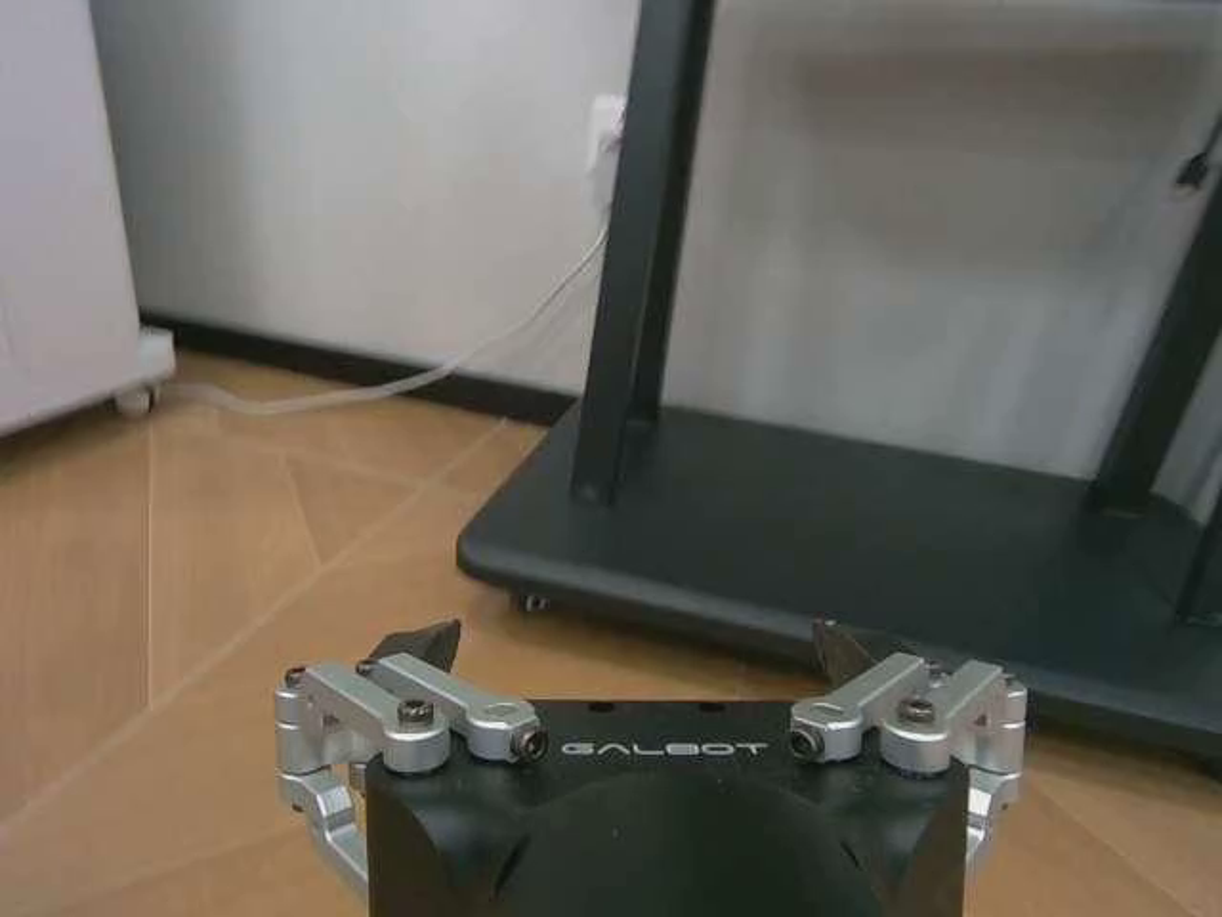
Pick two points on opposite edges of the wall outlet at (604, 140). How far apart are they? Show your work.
Physical size ≈ 12.6 cm
Edges: (599, 209), (608, 96)
Size in the image = √((608 - 599)² + (209 - 96)²) = 113 px
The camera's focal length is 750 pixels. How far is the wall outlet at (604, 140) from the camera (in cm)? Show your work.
Depth = focal length × physical size / size in the image = 750 × 12.6 / 113 = 83.6 cm
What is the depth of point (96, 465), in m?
0.849
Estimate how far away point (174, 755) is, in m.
0.496
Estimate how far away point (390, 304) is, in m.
1.064
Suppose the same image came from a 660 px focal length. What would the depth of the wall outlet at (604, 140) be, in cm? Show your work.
Depth = focal length × physical size / size in the image = 660 × 12.6 / 113 = 73.6 cm
